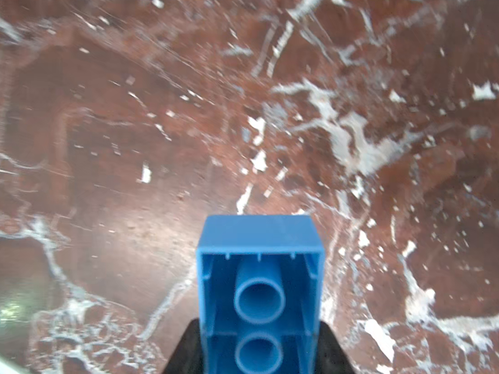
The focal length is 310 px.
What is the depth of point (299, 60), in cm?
20.2
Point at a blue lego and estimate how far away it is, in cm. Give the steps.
Location: (258, 254)
Endpoints: (200, 322), (318, 322)
Apparent size = 318 - 200 = 118 px
Actual size ≈ 3.1 cm
Distance = focal length × actual size / apparent size = 310 × 3.1 / 118 = 8.1 cm
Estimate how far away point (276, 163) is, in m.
0.206
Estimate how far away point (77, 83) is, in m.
0.229
